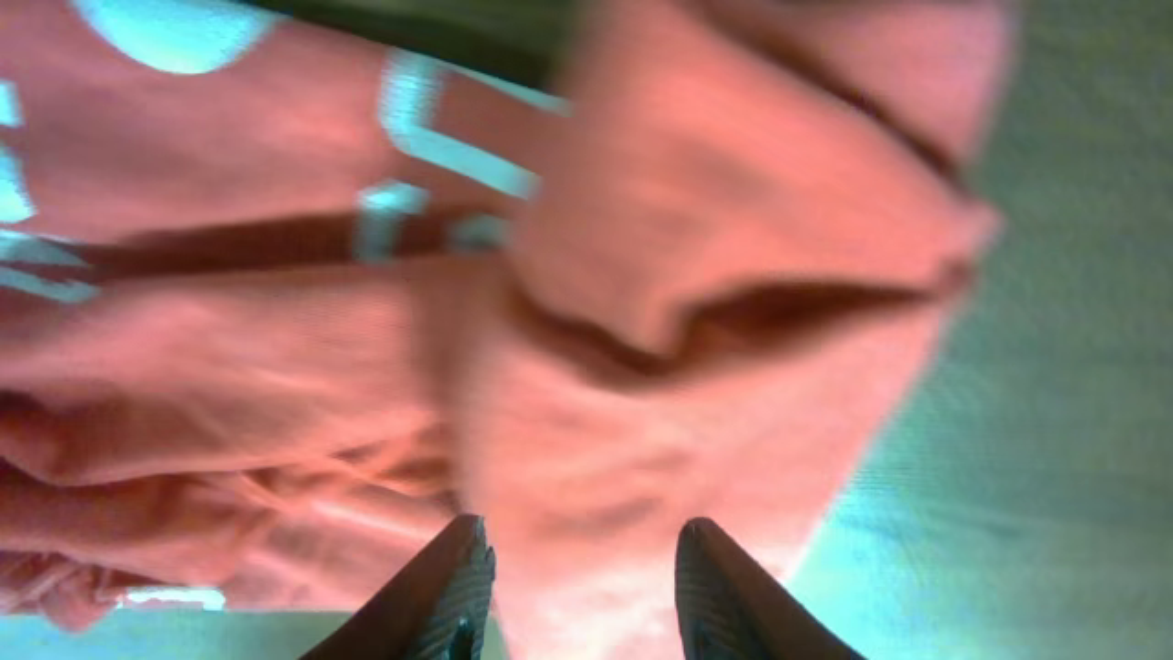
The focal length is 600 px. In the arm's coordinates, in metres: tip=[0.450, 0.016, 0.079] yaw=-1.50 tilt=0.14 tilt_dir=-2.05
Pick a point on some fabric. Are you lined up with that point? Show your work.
Fabric: pixel (306, 376)
Going straight down, the gripper lands at: (549, 319)
Error right in the picture ≈ -0.068 m
Error up in the picture ≈ -0.014 m
Picture right, in the arm's axes = (cos(yaw), sin(yaw)) = (cos(-1.50), sin(-1.50)) = (0.071, -0.997)
Picture up, in the arm's axes = (-sin(yaw), cos(yaw)) = (0.997, 0.071)
Move = error right · picture right + error up · picture up = -0.068 · (0.071, -0.997) + (-0.014) · (0.997, 0.071) = (-0.019, 0.067) m
Target = tip + move = (0.450, 0.016) + (-0.019, 0.067) = (0.431, 0.083) m
Length of the move = √((-0.019)² + 0.067²) = 0.070 m
Lined up (within 0.02 m)? 0.070 ≥ 0.02, so no
